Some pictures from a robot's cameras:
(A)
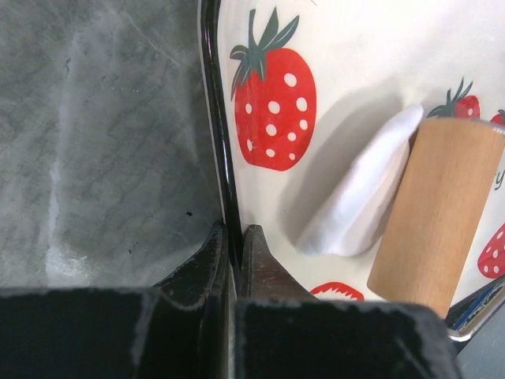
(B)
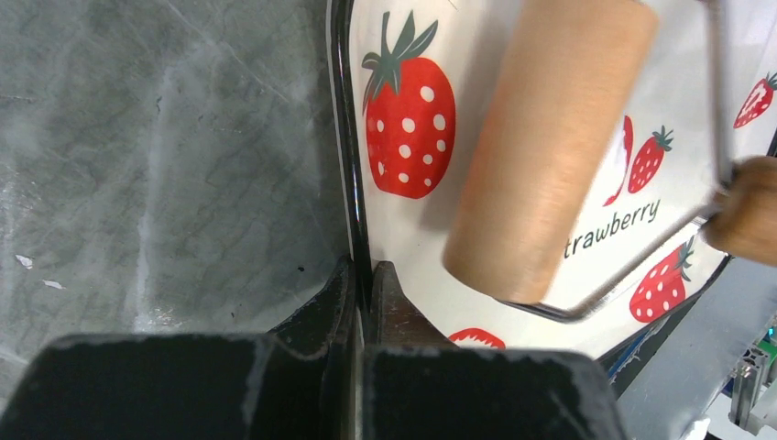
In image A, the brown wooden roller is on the right.
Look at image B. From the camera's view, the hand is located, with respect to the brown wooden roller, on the left.
